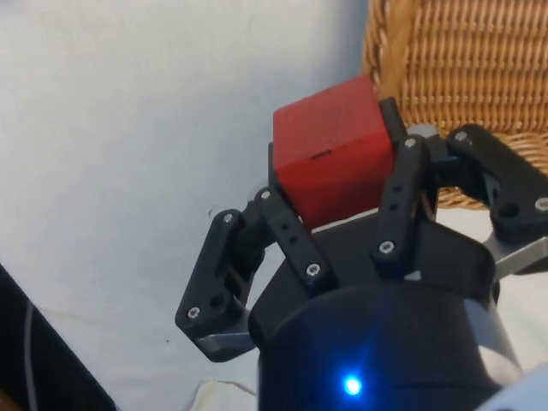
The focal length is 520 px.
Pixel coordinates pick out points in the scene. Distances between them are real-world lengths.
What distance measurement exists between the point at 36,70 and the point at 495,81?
1.061 ft

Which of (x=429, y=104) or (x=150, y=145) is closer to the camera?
(x=429, y=104)

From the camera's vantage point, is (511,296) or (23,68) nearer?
(23,68)

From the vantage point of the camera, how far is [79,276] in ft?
1.754

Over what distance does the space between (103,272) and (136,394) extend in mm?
238

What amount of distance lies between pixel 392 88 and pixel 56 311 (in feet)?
1.437

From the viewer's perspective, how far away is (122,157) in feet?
1.414

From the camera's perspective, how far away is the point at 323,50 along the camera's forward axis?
1.178 ft

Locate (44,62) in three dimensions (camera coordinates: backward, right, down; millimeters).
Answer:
(-378, -166, -109)

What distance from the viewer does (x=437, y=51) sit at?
0.340 metres

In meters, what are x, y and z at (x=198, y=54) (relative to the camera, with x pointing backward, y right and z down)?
(-0.367, -0.054, -0.112)

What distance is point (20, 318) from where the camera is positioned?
23.17 inches

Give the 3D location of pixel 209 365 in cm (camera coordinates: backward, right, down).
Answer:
(-63.1, -8.0, 18.2)

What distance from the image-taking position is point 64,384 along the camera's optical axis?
0.681 metres

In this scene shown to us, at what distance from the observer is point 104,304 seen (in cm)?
56.4

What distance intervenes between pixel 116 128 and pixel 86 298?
0.745 ft

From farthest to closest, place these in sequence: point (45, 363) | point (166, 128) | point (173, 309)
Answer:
point (45, 363), point (173, 309), point (166, 128)

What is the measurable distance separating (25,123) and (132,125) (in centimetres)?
8.5

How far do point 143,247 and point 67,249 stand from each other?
0.076m

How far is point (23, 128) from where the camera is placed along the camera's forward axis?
0.418 m

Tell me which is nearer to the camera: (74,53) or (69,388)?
(74,53)

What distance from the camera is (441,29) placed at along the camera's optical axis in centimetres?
33.0

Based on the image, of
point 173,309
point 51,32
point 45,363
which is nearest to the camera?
point 51,32
